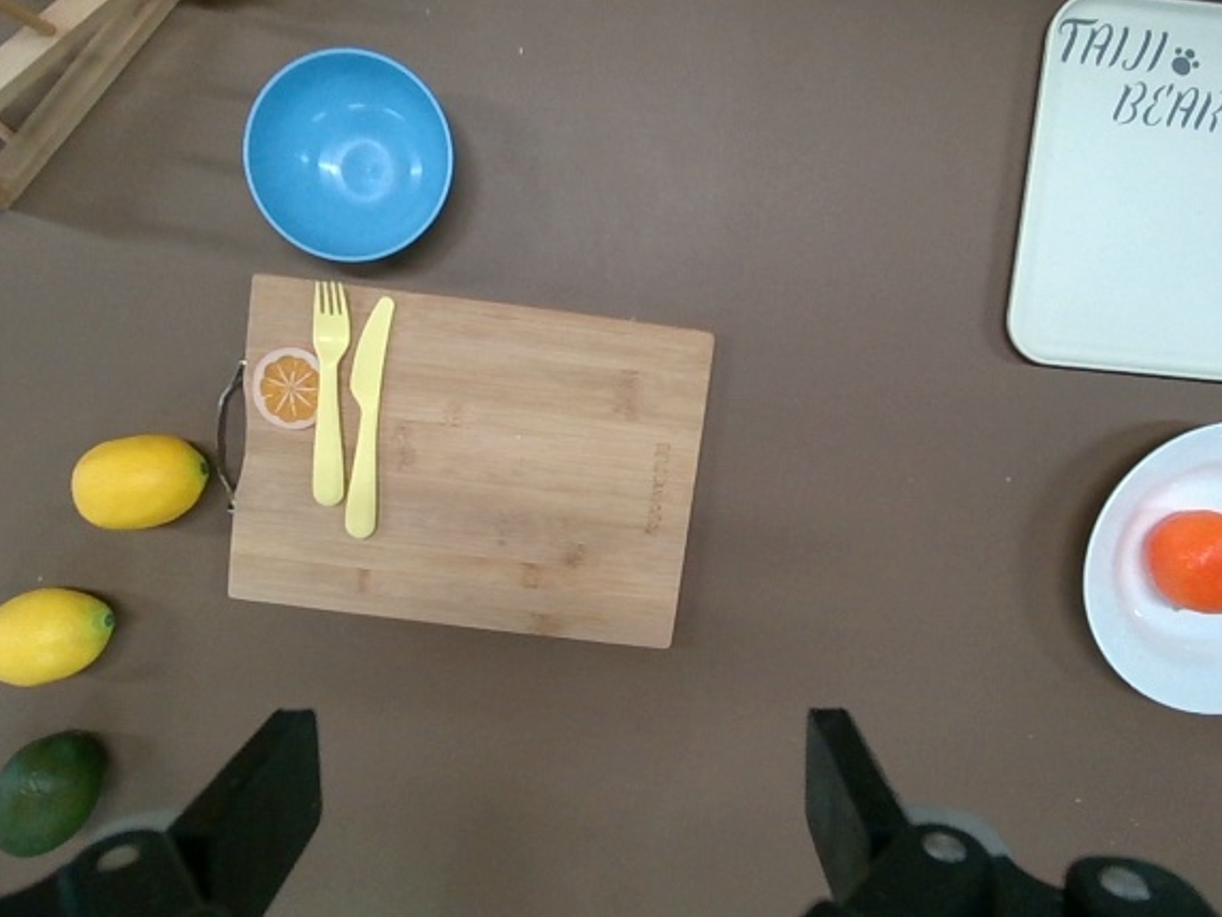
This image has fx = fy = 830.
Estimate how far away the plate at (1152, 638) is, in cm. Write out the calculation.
Real span ~ 21.8 cm
Edges: (1187, 433), (1187, 711)
Span in the image = 711 - 433 = 278 px
Distance = focal length * real span / span in the image = 830 * 21.8 / 278 = 65.1 cm
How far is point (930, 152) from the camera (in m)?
0.594
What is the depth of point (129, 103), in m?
0.574
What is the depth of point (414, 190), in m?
0.571
